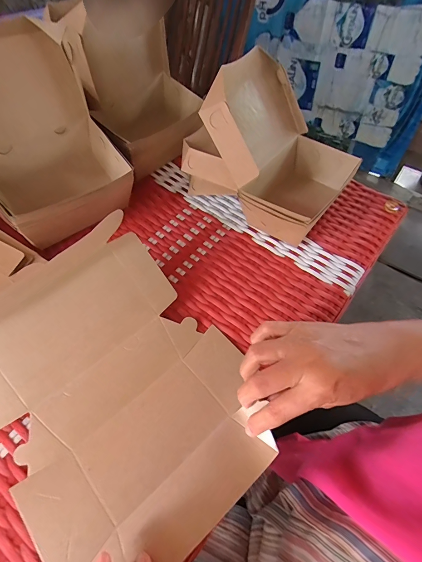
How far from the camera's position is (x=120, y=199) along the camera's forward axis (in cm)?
38.2

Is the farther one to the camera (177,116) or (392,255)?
(392,255)

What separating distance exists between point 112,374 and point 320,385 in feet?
0.61

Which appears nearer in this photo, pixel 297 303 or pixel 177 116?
pixel 297 303

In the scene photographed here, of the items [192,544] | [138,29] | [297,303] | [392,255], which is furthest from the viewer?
[392,255]

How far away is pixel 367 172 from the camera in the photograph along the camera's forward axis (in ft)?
5.30

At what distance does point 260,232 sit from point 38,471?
335 millimetres

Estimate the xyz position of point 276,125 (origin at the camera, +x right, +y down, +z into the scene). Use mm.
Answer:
(83, -199, 406)

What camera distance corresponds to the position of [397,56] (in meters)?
1.25

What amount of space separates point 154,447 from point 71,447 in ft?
0.23

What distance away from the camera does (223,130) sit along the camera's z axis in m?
0.33

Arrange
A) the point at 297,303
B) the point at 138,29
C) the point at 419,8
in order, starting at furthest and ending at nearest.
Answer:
the point at 419,8 > the point at 138,29 > the point at 297,303

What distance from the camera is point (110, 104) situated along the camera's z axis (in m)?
0.44

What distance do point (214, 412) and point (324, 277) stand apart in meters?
0.20

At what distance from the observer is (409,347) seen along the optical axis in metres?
0.27

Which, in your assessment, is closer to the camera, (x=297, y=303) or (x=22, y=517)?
(x=22, y=517)

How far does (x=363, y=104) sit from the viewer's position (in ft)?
4.55

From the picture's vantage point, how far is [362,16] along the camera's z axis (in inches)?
43.62

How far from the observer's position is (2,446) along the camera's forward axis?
10.74 inches

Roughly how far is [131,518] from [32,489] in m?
0.08

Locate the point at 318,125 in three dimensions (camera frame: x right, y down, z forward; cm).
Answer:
(51.7, -75.1, 153.1)

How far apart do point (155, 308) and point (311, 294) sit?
17.5 cm

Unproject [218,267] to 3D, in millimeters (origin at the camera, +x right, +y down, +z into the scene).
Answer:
(8, -16, 379)
